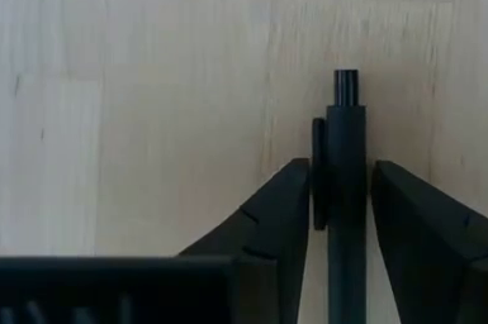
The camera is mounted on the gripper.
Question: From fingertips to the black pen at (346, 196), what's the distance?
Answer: ~1.7 cm.

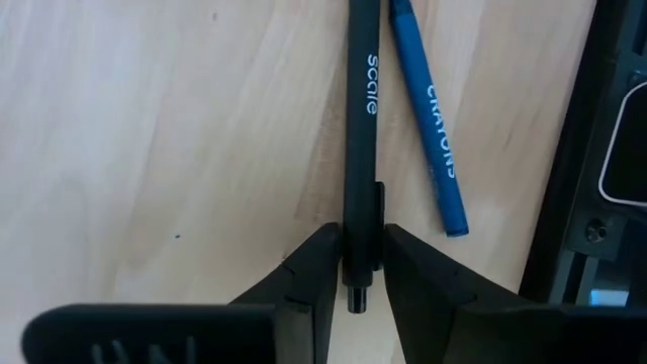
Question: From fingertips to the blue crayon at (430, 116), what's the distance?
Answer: ~4.7 cm.

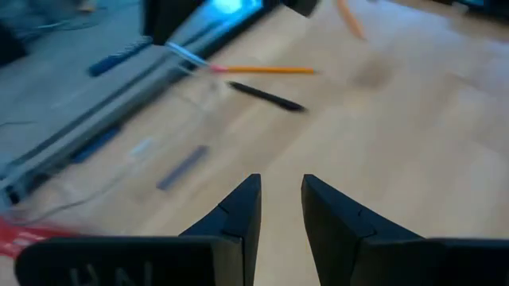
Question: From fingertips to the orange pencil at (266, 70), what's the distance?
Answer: ~38.2 cm.

